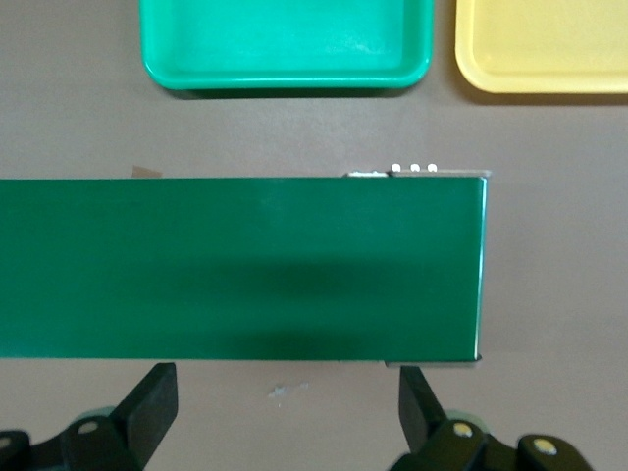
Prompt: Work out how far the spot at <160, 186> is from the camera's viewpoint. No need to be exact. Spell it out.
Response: two hundred ninety-six millimetres

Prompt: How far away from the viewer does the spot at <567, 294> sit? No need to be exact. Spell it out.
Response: three hundred seventy-four millimetres

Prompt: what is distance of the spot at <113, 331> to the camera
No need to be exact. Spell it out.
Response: three hundred ten millimetres

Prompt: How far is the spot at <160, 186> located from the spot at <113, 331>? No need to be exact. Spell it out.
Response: one hundred twenty-six millimetres

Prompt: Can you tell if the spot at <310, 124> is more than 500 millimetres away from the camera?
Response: nope

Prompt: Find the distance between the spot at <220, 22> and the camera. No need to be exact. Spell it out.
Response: three hundred forty-eight millimetres

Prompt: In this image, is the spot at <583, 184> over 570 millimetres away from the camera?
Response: nope

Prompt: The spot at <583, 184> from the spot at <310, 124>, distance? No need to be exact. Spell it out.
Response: two hundred sixty-seven millimetres

